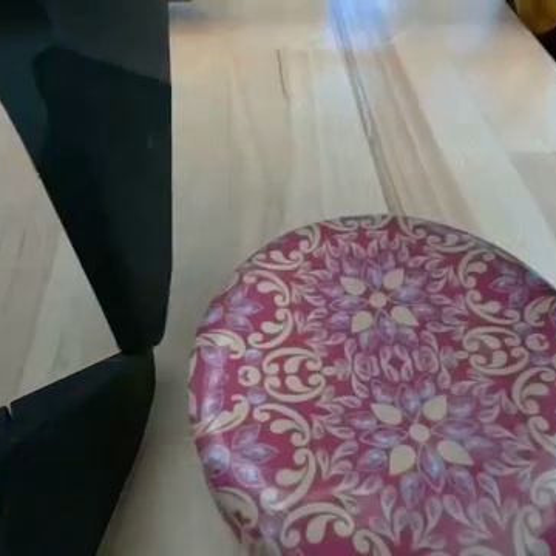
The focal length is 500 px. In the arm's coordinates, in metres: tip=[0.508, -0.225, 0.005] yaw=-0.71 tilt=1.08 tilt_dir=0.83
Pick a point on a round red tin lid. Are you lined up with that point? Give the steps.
Round red tin lid: at (406, 386)
Going straight down, the gripper lands at: (333, 369)
Gap right in the image ≈ 0.005 m
Gap up in the image ≈ -0.022 m
Image right, in the arm's axes = (cos(yaw), sin(yaw)) = (cos(-0.71), sin(-0.71)) = (0.758, -0.652)
Image up, in the arm's axes = (-sin(yaw), cos(yaw)) = (0.652, 0.758)
Move = gap right * image right + gap up * image up = 0.005 * (0.758, -0.652) + (-0.022) * (0.652, 0.758) = (-0.011, -0.020) m
Goal = tip + move = (0.508, -0.225) + (-0.011, -0.020) = (0.497, -0.245) m
Distance to move = sqrt((-0.011)^2 + (-0.020)^2) = 0.023 m
Lined up (within 0.02 m)? 0.023 >= 0.02, so no
